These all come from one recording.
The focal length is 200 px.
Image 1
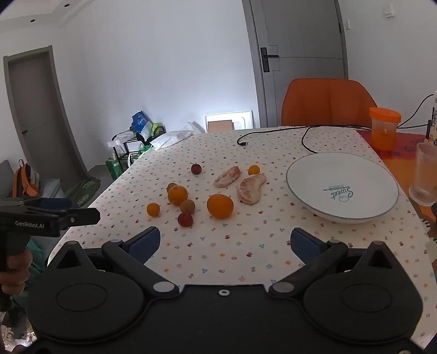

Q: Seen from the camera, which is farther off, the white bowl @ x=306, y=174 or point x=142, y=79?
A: point x=142, y=79
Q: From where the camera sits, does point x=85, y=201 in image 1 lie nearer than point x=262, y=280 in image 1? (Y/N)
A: N
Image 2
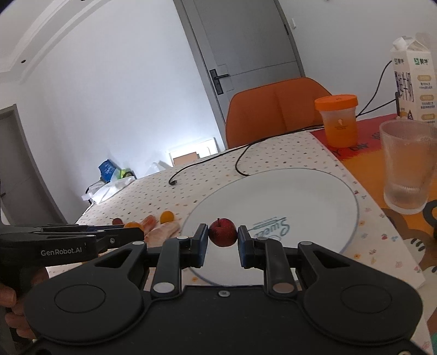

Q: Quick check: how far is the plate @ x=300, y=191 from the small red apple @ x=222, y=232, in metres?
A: 0.18
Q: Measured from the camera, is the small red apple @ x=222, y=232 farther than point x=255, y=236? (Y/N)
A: N
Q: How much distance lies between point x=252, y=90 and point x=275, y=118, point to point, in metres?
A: 0.16
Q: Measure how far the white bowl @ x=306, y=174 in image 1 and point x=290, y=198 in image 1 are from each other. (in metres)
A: 0.06
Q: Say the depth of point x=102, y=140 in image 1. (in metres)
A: 2.32
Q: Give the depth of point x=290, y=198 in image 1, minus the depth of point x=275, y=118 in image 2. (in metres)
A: -0.43
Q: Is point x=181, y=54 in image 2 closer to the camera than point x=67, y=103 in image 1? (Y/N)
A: Y
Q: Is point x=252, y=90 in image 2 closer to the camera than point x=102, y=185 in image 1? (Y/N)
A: Y
